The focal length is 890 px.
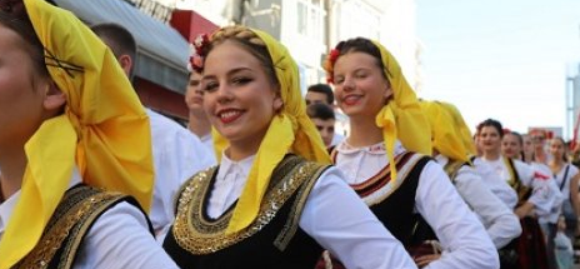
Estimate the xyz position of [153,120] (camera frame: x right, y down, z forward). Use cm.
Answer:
(-65, -7, 423)

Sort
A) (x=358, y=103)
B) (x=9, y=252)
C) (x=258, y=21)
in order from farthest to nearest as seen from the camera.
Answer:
(x=258, y=21)
(x=358, y=103)
(x=9, y=252)

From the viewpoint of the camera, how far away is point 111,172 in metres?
2.04

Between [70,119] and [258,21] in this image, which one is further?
[258,21]

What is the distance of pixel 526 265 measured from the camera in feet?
26.2

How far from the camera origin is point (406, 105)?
424cm

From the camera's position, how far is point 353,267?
2.83 m

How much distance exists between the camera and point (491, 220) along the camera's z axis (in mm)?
5040

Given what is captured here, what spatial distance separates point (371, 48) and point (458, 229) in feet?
3.23

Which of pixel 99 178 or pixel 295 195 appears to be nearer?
pixel 99 178

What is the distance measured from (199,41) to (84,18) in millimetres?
5526

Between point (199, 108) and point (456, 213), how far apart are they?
2020 mm

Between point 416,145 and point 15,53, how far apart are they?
263cm

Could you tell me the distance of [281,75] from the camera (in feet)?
10.2

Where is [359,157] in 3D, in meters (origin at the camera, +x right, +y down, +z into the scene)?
(0.33, 0.11, 4.23)

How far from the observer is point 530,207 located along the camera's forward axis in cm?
846

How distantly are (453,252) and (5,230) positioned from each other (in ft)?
7.35

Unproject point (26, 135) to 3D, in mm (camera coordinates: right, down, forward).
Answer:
(-587, 3, 1970)

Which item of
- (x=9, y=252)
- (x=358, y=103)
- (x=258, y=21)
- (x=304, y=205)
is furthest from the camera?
(x=258, y=21)

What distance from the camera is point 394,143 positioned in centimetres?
406

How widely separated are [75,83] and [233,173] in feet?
3.91

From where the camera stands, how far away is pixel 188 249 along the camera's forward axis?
2862 mm

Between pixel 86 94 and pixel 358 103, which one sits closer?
pixel 86 94
